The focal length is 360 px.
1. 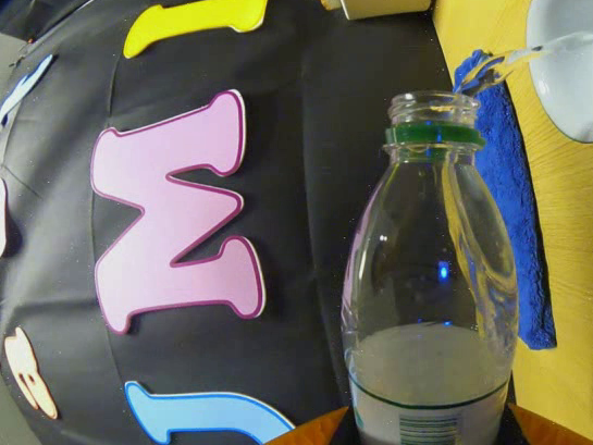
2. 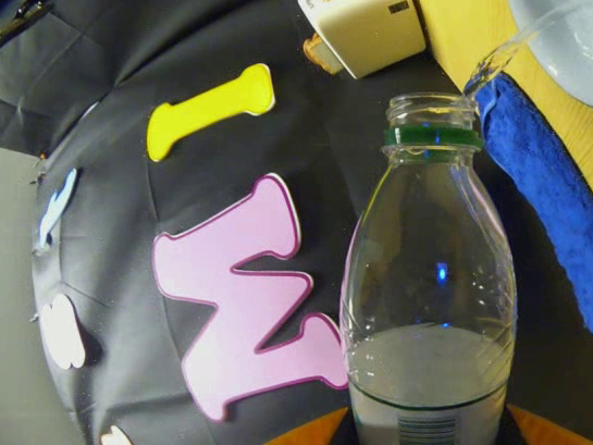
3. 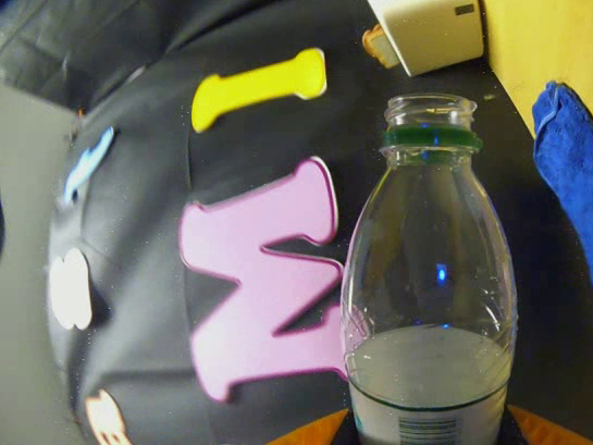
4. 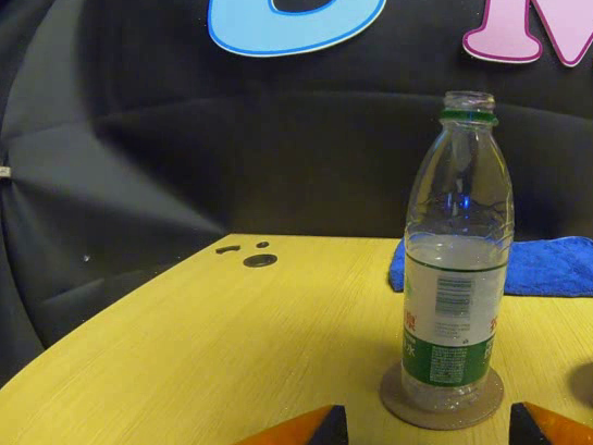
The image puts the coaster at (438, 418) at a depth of 0.188m.
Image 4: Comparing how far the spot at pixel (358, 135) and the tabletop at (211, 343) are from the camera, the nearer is the tabletop at (211, 343).
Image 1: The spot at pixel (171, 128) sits 0.512m from the camera.
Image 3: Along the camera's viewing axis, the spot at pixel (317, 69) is 0.598m out.
